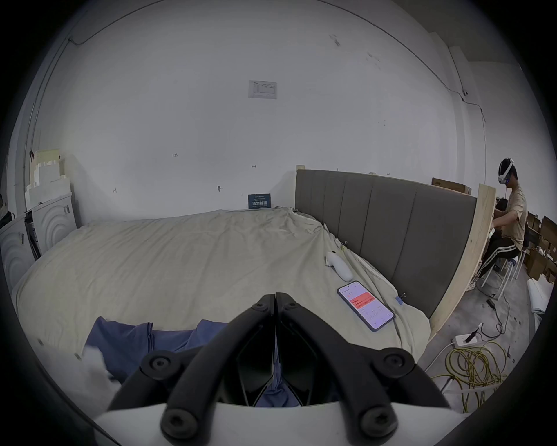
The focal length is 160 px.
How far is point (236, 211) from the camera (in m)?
1.17
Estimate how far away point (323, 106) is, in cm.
114.3
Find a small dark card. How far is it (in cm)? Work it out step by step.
Position in the image: (256, 200)
Edge pixels: (248, 201), (270, 201)
Apparent size = 270 - 248 = 22 px
Real size ≈ 17.4 cm
Depth = focal length · real size / apparent size = 160 · 17.4 / 22 = 126.5 cm
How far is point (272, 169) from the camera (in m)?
1.23
